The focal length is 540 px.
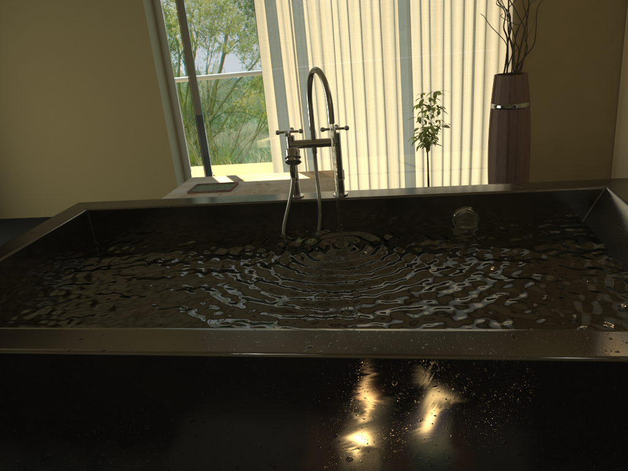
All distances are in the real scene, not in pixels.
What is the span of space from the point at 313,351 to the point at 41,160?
4.31 m

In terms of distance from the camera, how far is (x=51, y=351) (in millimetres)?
1123

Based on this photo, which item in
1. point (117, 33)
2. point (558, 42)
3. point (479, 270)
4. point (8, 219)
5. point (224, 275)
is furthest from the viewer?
point (8, 219)

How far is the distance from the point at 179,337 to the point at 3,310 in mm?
790

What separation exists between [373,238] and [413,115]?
7.50 ft

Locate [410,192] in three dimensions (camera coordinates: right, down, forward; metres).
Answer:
(0.34, -0.12, 1.92)

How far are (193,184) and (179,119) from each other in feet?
3.13

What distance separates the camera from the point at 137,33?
4.07 m

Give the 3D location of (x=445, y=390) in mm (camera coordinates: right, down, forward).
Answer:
(242, 300, 998)

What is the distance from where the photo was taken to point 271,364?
41.1 inches

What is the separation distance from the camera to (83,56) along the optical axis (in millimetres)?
4205

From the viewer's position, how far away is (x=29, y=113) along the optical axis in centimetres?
445

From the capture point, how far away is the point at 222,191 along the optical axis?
348 cm

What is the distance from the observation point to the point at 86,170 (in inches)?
179

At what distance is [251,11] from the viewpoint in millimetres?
4049

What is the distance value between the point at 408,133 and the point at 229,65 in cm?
148

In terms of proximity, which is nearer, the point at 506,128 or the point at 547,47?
the point at 506,128

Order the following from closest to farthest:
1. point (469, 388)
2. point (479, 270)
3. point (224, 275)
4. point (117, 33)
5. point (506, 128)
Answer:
point (469, 388) → point (479, 270) → point (224, 275) → point (506, 128) → point (117, 33)

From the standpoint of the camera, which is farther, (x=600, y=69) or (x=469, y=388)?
(x=600, y=69)

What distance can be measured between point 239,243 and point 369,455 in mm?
999

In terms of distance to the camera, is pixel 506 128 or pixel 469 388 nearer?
pixel 469 388

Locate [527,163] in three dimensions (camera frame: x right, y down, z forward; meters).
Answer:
(1.26, -0.38, 3.20)

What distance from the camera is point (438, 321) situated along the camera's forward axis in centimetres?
131
